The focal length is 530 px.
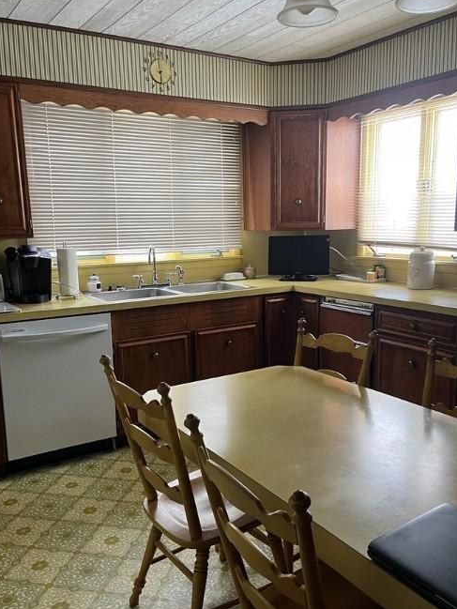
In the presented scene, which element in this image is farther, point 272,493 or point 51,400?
point 51,400

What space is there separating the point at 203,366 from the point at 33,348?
1124mm

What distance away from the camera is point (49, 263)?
3.22 meters

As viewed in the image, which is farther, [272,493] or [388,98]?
[388,98]

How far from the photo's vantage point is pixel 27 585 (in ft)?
6.87

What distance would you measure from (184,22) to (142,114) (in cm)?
80

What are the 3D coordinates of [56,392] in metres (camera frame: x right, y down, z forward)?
(-0.99, 0.51, 3.07)

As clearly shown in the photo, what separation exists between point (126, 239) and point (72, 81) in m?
1.10

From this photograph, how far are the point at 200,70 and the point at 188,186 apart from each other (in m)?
0.82

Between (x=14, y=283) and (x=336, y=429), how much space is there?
7.75 ft

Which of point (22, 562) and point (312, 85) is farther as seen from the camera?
point (312, 85)

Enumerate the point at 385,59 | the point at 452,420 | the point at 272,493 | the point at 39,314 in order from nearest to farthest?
1. the point at 272,493
2. the point at 452,420
3. the point at 39,314
4. the point at 385,59

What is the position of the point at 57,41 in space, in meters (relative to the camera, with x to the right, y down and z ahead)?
(-1.03, -1.59, 3.28)

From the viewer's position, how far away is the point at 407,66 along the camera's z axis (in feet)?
11.4

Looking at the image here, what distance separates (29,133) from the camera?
138 inches

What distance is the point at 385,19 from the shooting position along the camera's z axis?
3.23m

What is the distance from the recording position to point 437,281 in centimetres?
364

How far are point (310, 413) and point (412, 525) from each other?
0.70 meters

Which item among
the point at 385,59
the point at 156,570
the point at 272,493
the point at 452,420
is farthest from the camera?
the point at 385,59

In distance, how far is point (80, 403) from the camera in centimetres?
315

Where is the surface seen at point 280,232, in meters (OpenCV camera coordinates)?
(0.43, -0.60, 4.48)

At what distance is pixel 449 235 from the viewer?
3.58 m

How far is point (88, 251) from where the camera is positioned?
380 centimetres
